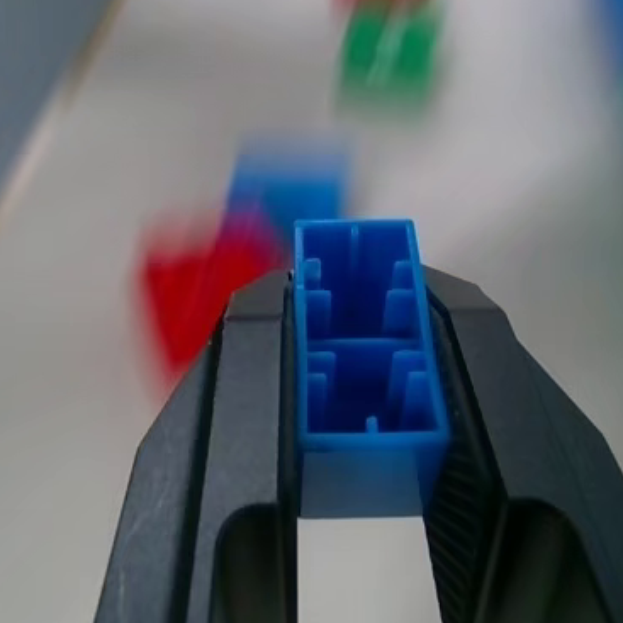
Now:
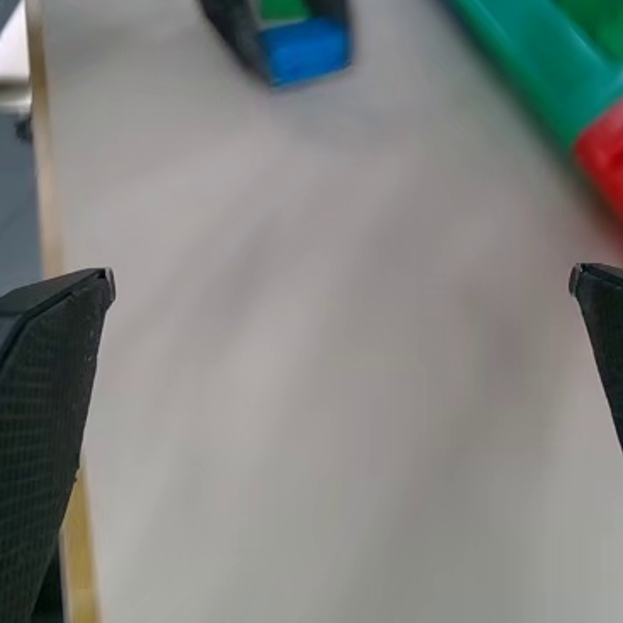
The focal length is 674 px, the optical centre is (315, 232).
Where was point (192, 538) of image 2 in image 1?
out of view
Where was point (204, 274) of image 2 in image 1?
[59, 476]
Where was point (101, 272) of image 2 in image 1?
on the gripper
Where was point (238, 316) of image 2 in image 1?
[60, 574]
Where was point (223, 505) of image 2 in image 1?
out of view
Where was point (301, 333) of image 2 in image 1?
out of view
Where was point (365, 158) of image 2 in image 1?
hidden
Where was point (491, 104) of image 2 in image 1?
out of view
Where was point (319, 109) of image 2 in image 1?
hidden
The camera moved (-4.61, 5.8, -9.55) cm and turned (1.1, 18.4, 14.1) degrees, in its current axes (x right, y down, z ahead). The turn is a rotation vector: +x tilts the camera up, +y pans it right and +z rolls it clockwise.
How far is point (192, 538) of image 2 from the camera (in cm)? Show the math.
In image 1: out of view, so can't triangulate
Depth ~ 15.8 cm
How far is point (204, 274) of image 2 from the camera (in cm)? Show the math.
In image 1: (59, 476)
Lens distortion: small
Without the rotation = (59, 476) rotated by (-1.1, -18.4, -14.1) degrees = (-145, 634)
Parallax in y = 634 - 274 = 360 px
Pixels from centre = 634 - 232 = 402 px
Depth = (focal length * move down - pixels from centre * move ahead) / parallax = (674 * 5.8 - 402 * (-9.55)) / 360 = (3909.2 - (-3839.1)) / 360 = 7748.3 / 360 = 21.5 cm
